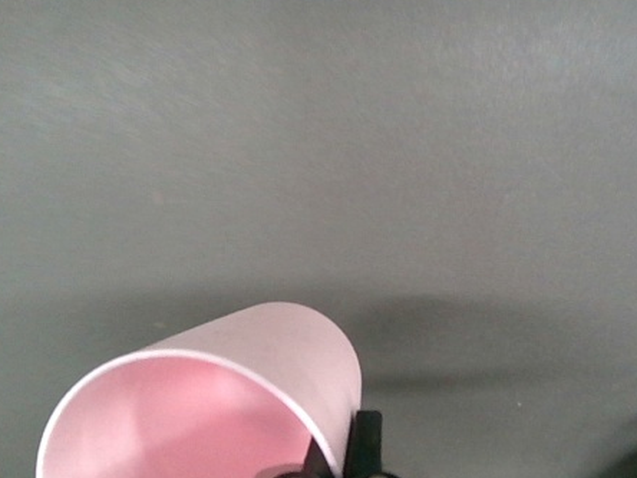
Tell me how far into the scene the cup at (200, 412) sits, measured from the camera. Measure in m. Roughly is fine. It's 0.20 m away.
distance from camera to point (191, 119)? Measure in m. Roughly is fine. Estimated at 0.26 m.
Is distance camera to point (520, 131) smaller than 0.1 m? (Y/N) N
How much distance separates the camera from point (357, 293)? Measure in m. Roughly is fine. Around 0.26 m.
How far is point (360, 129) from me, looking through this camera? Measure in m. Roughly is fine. 0.25 m, roughly.
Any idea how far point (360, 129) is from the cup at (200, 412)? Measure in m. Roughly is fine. Approximately 0.14 m.
